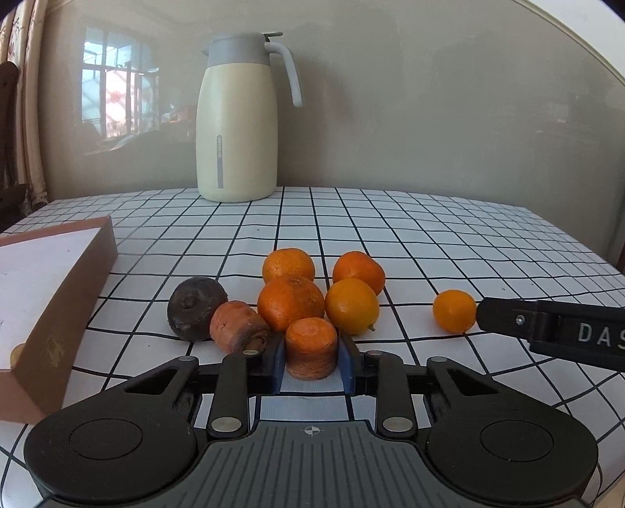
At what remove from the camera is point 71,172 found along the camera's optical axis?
48.4 centimetres

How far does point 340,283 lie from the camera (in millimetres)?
187

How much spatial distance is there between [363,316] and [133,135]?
58.3 cm

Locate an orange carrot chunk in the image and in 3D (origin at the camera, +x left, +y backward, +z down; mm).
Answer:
(310,347), at (1, -136, 37)

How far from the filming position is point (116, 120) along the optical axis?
1.476ft

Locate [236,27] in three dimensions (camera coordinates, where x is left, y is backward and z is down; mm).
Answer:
(142, -391, -450)

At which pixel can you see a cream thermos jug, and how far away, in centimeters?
(237,120), 36.7 centimeters

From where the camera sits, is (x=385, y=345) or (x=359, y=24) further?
(x=359, y=24)

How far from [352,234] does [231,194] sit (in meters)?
0.196

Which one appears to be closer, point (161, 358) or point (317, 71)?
point (161, 358)

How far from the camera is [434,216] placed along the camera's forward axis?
0.421 metres

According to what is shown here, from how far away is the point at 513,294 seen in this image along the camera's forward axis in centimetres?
23.5

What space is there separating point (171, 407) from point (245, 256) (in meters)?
0.224

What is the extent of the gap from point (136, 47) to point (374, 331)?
2.171ft

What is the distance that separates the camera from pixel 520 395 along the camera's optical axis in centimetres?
6.1

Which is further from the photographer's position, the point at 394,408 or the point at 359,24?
the point at 359,24

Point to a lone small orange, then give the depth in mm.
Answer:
(454, 310), 179 mm

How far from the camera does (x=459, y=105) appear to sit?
0.474 m

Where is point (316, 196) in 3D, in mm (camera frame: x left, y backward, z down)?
(-5, -464, -118)

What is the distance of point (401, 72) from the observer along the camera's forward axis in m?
0.446
